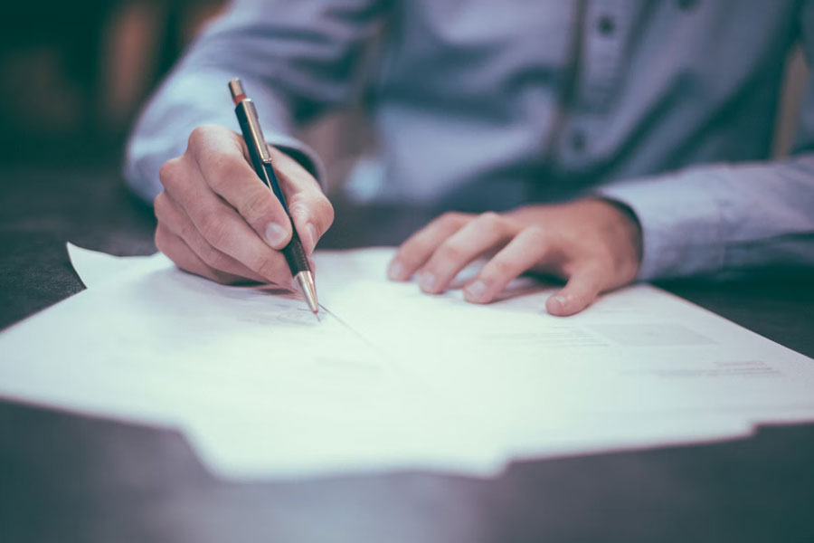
The picture puts the pen at [272, 184] at a depth of 0.38 m.
The depth at pixel [805, 252] is 0.48 m.
Relative to the camera, pixel [445, 453] sits at a depth of 0.25 m.
The distance between the lens and pixel [182, 442] is 0.24 m.
